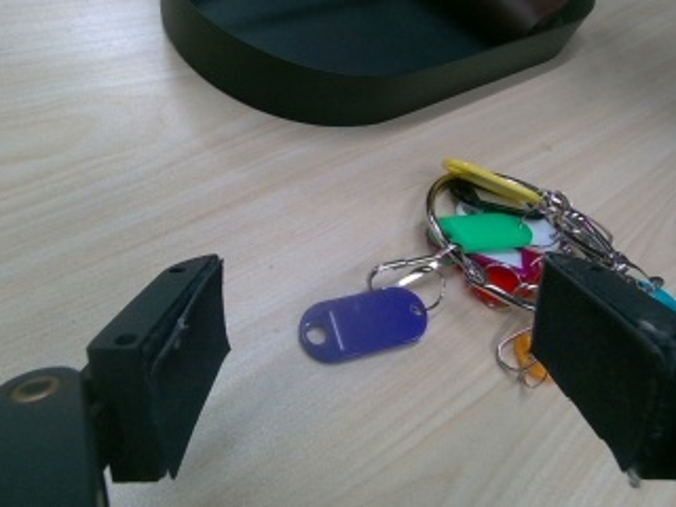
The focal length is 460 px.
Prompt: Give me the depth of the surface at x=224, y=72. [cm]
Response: 19.8 centimetres from the camera.

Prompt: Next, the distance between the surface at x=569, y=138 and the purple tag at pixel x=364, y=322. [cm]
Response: Just about 18.3 centimetres.

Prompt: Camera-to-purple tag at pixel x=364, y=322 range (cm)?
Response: About 16.0 centimetres from the camera.

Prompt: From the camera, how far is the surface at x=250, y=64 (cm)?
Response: Roughly 18.9 centimetres from the viewpoint.

